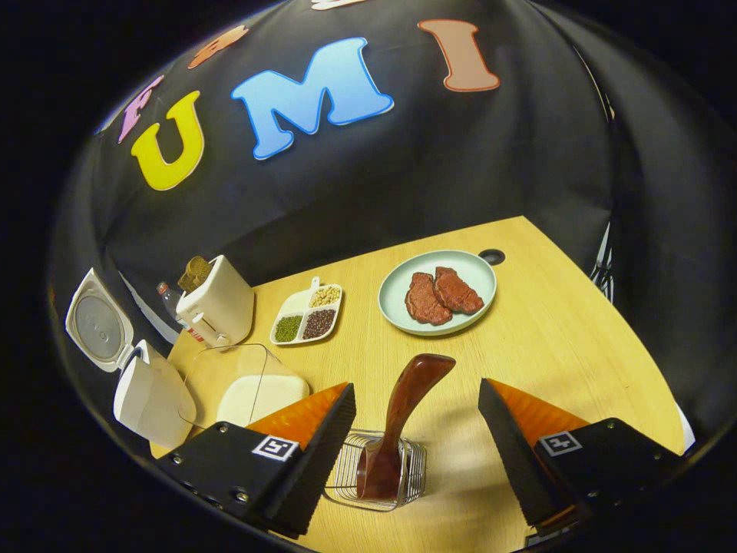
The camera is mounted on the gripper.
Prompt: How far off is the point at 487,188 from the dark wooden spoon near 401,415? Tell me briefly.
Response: Close to 58.2 cm.

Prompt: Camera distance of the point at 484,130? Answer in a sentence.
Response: The camera is 42.9 cm from the point at 484,130.

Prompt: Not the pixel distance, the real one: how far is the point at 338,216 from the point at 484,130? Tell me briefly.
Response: Approximately 42.4 cm.

